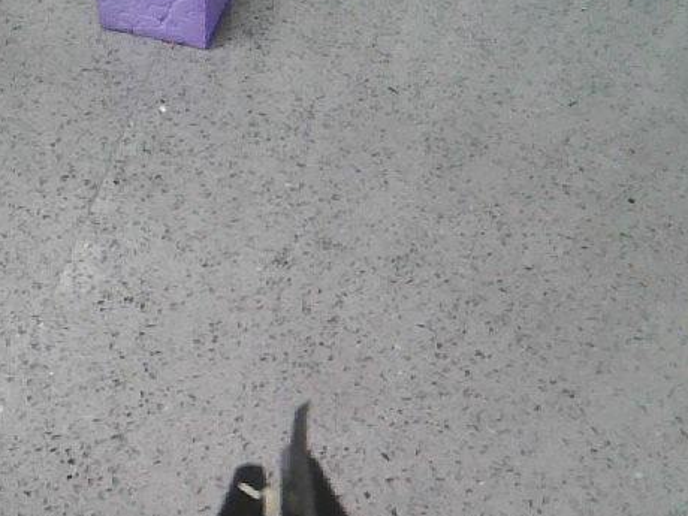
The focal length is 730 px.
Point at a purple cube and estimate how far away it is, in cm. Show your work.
Position in the image: (163, 6)
Edge pixels: (97, 12), (225, 12)
Apparent size = 225 - 97 = 128 px
Physical size ~ 6.7 cm
Depth = focal length * physical size / apparent size = 730 * 6.7 / 128 = 38.2 cm
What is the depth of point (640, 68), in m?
0.412
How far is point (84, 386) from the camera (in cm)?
26.3
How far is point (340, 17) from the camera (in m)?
0.420
